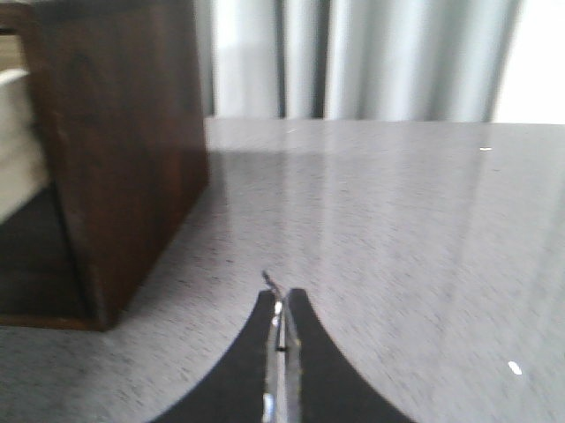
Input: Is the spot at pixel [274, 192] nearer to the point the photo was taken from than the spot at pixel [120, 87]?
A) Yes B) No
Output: B
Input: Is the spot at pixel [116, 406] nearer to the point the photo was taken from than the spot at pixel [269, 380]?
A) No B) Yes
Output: A
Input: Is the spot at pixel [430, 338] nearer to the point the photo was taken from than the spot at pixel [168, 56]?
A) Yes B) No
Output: A
